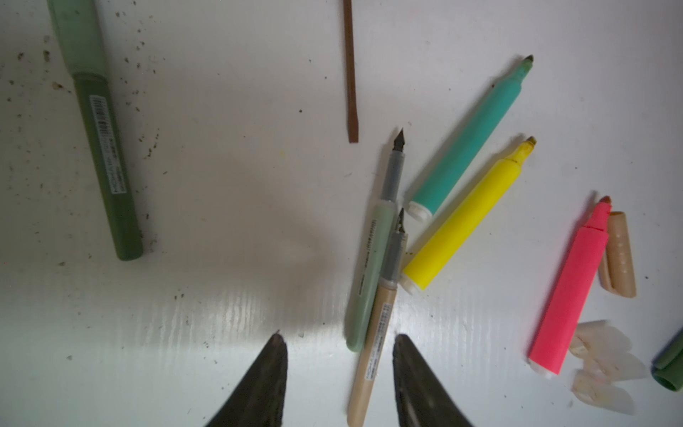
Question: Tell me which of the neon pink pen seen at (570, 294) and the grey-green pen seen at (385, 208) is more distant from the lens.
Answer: The neon pink pen is further away.

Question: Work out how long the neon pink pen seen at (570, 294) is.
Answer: Around 11.9 cm, longest side.

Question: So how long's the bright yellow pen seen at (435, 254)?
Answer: 12.0 cm or so.

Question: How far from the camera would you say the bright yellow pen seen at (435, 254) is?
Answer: I'd estimate 13.7 cm.

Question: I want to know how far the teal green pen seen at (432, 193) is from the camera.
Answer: It's about 13.5 cm away.

